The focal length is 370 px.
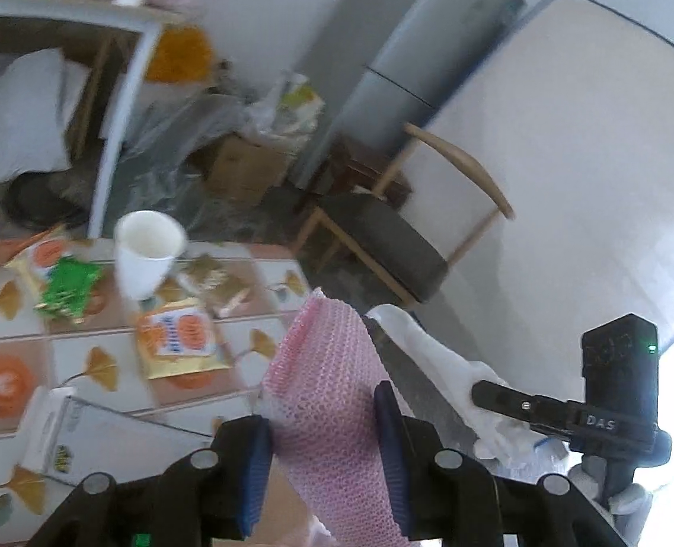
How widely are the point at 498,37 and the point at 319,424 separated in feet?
6.869

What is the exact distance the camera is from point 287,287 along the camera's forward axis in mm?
536

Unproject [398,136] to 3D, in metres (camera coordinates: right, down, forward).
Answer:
(0.328, -0.740, 1.847)

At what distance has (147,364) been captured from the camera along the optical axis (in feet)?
1.046

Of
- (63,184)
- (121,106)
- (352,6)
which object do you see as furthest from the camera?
(352,6)

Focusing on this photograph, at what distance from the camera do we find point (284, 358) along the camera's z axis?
0.408 ft

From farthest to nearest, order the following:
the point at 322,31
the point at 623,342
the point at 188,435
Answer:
the point at 322,31
the point at 188,435
the point at 623,342

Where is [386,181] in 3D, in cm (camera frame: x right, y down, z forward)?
(16.9, -31.9, 121.9)

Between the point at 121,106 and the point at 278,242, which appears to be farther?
the point at 278,242

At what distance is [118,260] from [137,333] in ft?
0.266

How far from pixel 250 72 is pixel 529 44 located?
1.505 meters

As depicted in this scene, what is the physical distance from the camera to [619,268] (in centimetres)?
102.0

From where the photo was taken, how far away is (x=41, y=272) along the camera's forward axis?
291 millimetres

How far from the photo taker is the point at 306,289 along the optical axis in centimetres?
56.0

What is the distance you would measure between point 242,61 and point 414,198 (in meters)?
1.229

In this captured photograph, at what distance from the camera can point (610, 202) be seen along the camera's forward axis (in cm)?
106.1

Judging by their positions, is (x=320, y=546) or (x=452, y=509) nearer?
(x=452, y=509)

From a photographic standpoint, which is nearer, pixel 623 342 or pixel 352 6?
pixel 623 342

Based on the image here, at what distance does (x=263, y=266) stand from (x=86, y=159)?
1198mm

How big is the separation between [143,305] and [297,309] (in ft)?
0.714

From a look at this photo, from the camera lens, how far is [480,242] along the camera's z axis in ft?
4.693

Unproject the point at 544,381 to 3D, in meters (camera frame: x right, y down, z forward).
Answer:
(0.784, 0.389, 1.163)

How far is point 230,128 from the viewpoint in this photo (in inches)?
50.05
